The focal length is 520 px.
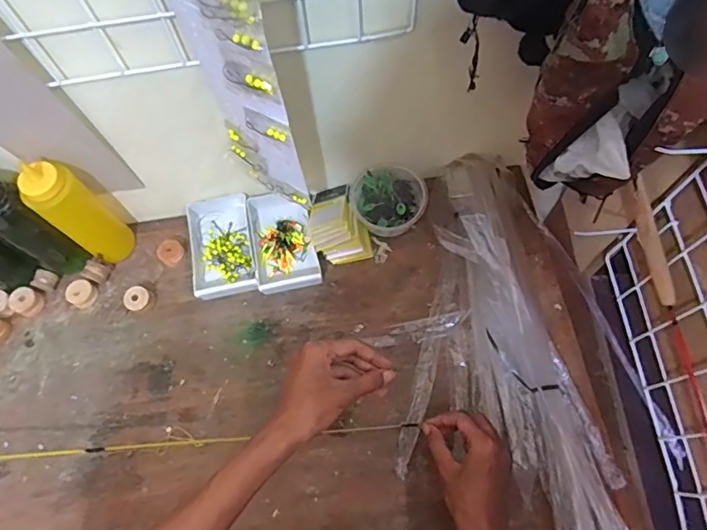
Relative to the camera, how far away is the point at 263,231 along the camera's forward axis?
2.375ft

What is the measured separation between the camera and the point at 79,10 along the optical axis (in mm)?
428

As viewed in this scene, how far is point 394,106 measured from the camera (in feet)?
2.20

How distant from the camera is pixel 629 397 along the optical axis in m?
0.69

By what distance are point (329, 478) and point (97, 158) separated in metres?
0.46

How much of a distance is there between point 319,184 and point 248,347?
0.25 m

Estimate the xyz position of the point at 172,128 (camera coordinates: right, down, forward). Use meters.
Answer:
(-0.201, -0.152, 0.577)

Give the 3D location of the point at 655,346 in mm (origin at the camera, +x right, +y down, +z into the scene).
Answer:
(347, 94, 596)

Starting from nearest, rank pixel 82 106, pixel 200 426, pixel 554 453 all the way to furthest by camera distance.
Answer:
1. pixel 82 106
2. pixel 554 453
3. pixel 200 426

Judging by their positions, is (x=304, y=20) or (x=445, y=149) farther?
(x=445, y=149)

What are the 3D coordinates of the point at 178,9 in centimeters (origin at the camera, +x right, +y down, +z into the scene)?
(-14.4, -21.1, 42.9)

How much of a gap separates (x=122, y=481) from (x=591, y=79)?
64.5 cm

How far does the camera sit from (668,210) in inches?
21.53

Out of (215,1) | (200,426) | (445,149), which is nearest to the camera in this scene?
(215,1)

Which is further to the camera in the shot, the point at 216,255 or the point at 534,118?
the point at 216,255

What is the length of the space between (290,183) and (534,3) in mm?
321

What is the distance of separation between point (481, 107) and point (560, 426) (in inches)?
15.72

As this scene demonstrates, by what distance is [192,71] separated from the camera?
0.50 m

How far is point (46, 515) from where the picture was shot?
61.0cm

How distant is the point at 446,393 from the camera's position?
62.8cm

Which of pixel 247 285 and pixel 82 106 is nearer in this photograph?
pixel 82 106

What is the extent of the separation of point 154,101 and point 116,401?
0.37 metres

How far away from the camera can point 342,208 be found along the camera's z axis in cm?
68.7
